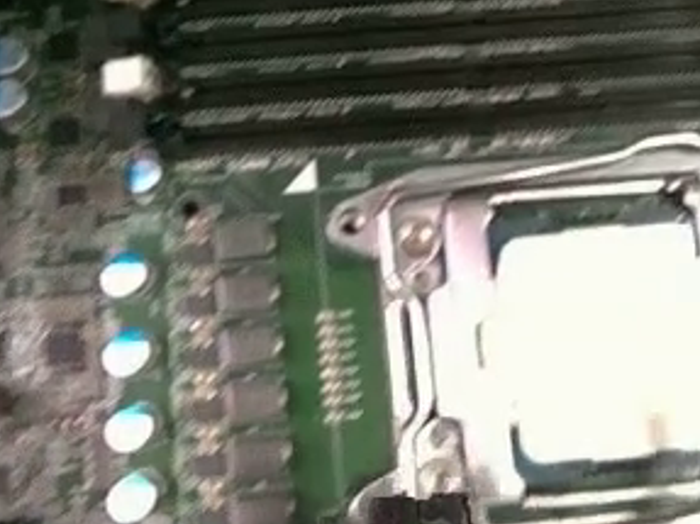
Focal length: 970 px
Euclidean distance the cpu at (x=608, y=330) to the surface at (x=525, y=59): 58 mm
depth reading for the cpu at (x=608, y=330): 188 mm
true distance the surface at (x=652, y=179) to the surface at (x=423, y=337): 57 mm
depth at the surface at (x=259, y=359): 188 mm
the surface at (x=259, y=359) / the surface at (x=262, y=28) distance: 69 mm
